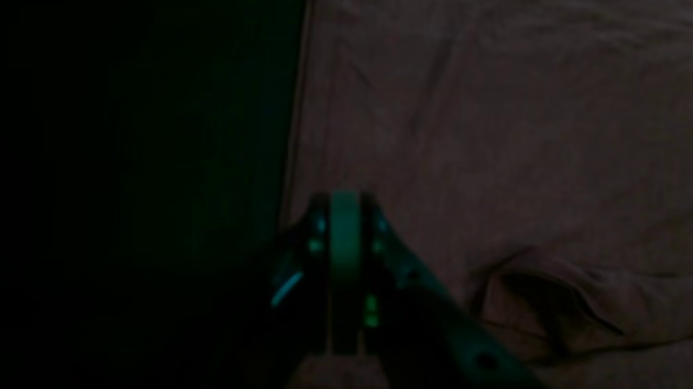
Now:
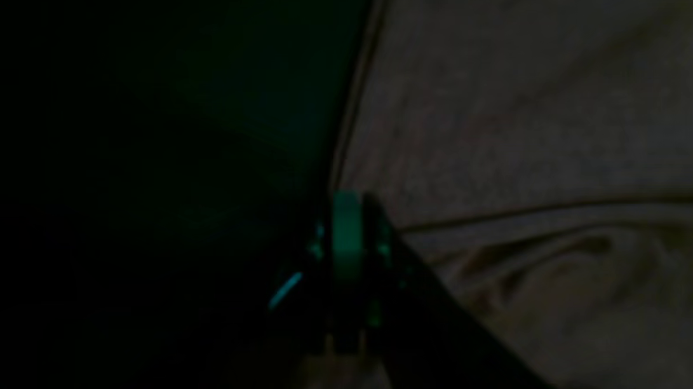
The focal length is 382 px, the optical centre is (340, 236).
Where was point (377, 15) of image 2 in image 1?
[311, 13]
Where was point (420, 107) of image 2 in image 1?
[349, 62]
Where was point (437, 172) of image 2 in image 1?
[369, 100]
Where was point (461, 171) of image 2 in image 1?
[385, 98]
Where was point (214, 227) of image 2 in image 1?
[232, 151]
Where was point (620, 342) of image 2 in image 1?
[548, 210]
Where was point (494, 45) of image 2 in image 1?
[390, 18]
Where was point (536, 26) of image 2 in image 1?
[417, 2]
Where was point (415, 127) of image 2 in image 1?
[348, 74]
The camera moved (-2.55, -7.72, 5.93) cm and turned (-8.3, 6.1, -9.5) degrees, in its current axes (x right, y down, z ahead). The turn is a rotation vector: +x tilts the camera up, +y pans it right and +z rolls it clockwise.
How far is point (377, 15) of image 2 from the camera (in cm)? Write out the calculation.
Match in image 1: (311, 13)
Lens distortion: small
Corrected for the turn = (311, 13) rotated by (8.3, -6.1, 9.5) degrees = (311, -77)
Parallax in y = -77 - 15 = -92 px
Pixels from centre = -77 - 236 = -313 px
Depth = (focal length * move down - pixels from centre * move ahead) / parallax = (382 * (-7.72) - (-313) * 5.93) / (-92) = (-2949.04 - (-1856.09)) / (-92) = -1092.95 / (-92) = 11.9 cm
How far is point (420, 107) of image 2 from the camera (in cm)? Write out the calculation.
Match in image 1: (349, 62)
Lens distortion: small
Corrected for the turn = (349, 62) rotated by (8.3, -6.1, 9.5) degrees = (343, -9)
Parallax in y = -9 - 107 = -116 px
Pixels from centre = -9 - 236 = -245 px
Depth = (focal length * move down - pixels from centre * move ahead) / parallax = (382 * (-7.72) - (-245) * 5.93) / (-116) = (-2949.04 - (-1452.85)) / (-116) = -1496.19 / (-116) = 12.9 cm
